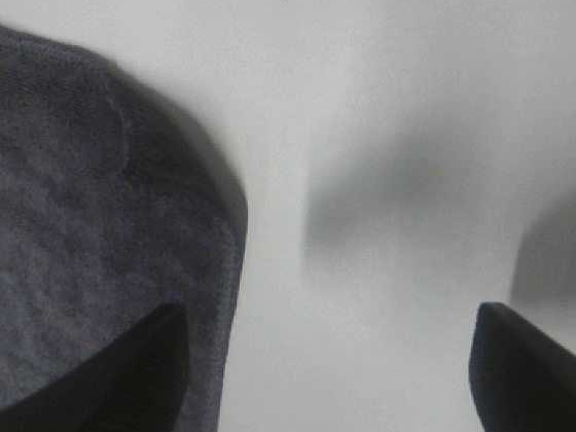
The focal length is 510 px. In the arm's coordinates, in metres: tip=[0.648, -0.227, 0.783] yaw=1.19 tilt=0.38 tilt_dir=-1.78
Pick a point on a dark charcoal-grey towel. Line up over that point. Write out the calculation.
Dark charcoal-grey towel: pixel (117, 230)
Spot straight below the gripper: (380, 253)
Offset right in the image: about -0.098 m
Offset up in the image: about -0.009 m (measured in the arm's xy plane; from this camera angle, the point appears above the landing spot)
Image right, in the arm's axes = (cos(yaw), sin(yaw)) = (cos(1.19), sin(1.19)) = (0.372, 0.928)
Image up, in the arm's axes = (-sin(yaw), cos(yaw)) = (-0.928, 0.372)
Move = offset right * image right + offset up * image up = -0.098 * (0.372, 0.928) + (-0.009) * (-0.928, 0.372) = (-0.028, -0.094) m
Goal = tip + move = (0.648, -0.227) + (-0.028, -0.094) = (0.620, -0.321) m
Length of the move = sqrt((-0.028)^2 + (-0.094)^2) = 0.098 m
Lined up before the move (within 0.02 m)? 0.098 >= 0.02, so no
